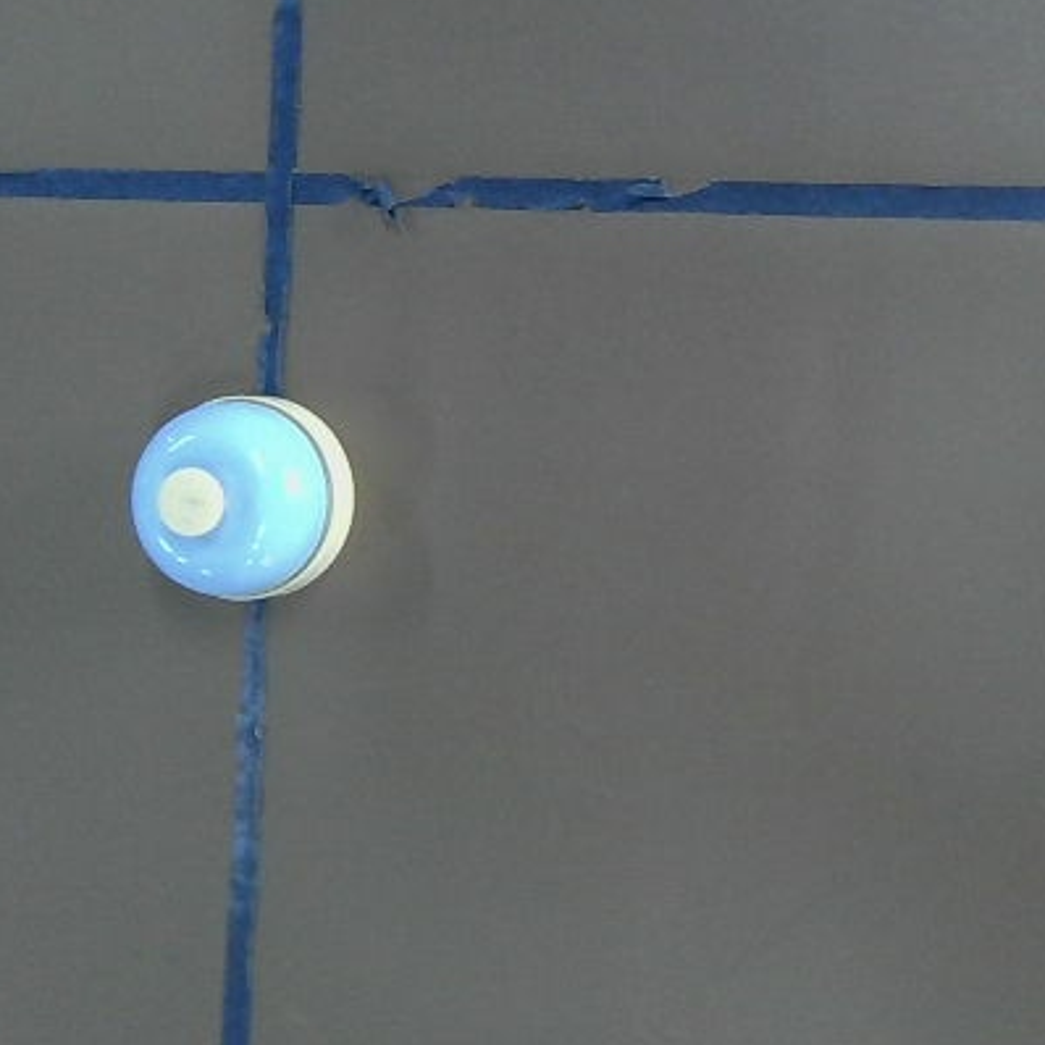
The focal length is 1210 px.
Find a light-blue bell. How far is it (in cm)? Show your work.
Position in the image: (242, 500)
Edges: (132, 498), (353, 498)
Span in pixels = 353 − 132 = 221 px
True span ≈ 6.4 cm
Distance from the camera = focal length × true span / span in pixels = 1210 × 6.4 / 221 = 35.0 cm
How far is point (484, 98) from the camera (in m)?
0.383
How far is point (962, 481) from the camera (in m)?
0.360
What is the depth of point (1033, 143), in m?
0.357
